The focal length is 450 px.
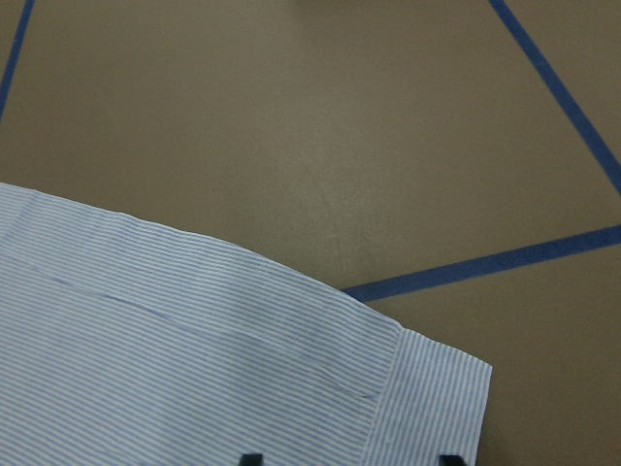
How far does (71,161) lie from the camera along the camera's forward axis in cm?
31.4

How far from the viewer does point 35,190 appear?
0.997 ft

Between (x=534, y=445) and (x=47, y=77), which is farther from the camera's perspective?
(x=47, y=77)

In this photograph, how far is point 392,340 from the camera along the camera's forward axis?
21.8 cm

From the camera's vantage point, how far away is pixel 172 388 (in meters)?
0.222

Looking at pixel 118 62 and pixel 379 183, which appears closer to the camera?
pixel 379 183

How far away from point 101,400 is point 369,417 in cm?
13.3

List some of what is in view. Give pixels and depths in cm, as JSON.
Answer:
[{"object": "cuff", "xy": [427, 398], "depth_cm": 20.3}]

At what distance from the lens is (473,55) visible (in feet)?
1.011

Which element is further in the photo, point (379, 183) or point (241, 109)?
point (241, 109)

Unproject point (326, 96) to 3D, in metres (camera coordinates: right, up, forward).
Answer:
(0.010, 0.093, 0.309)

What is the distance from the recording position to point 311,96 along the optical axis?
31.1 centimetres

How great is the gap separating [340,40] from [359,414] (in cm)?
26.3

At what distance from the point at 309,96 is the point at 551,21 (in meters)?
0.178

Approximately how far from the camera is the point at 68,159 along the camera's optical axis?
1.036 ft

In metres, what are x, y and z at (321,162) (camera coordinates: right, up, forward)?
(0.006, 0.043, 0.281)

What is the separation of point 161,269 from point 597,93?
0.285 meters

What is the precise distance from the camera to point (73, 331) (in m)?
0.247
